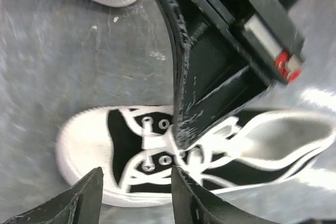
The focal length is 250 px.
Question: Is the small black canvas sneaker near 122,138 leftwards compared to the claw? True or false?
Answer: True

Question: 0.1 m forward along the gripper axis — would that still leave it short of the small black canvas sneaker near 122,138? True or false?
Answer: False

